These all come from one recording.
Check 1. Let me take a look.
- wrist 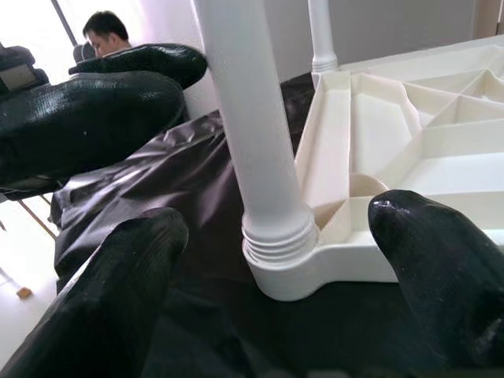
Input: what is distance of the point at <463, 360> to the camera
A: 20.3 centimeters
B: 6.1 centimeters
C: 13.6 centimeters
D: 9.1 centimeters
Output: B
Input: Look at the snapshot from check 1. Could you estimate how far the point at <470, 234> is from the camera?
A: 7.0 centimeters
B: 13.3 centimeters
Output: A
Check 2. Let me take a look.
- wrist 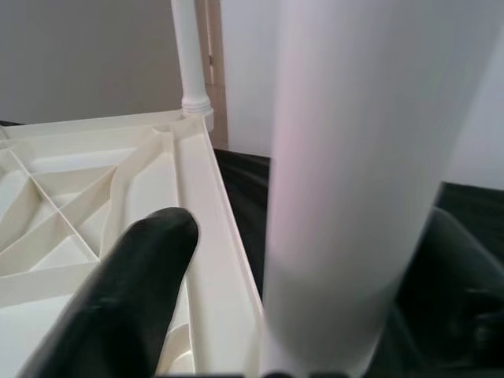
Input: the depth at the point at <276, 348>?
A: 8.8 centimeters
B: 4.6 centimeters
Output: A
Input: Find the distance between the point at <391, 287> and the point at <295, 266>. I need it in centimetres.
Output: 2.2 centimeters.
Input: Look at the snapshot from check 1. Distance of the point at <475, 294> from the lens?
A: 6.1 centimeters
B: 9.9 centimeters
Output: A
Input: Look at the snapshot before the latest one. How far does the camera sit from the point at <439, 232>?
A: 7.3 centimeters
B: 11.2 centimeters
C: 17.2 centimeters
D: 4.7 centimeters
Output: A
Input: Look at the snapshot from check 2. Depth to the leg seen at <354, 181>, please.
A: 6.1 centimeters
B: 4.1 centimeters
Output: A
